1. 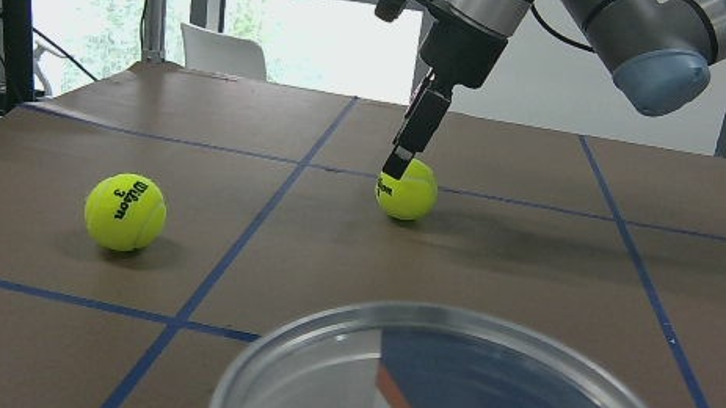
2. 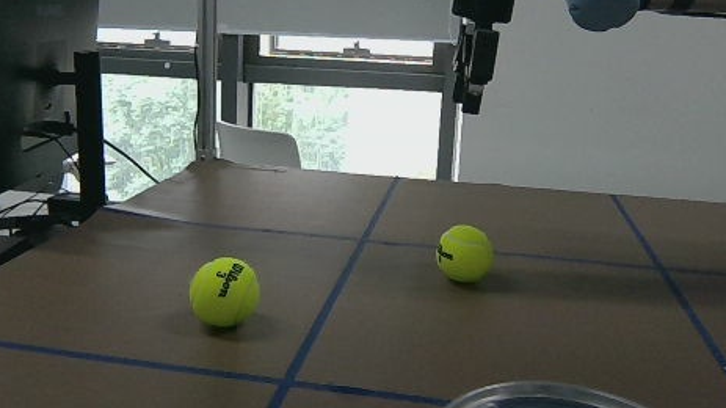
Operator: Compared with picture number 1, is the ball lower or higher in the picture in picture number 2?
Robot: lower
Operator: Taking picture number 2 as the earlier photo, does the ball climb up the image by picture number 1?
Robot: yes
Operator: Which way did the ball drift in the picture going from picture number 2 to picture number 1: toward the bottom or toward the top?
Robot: toward the top
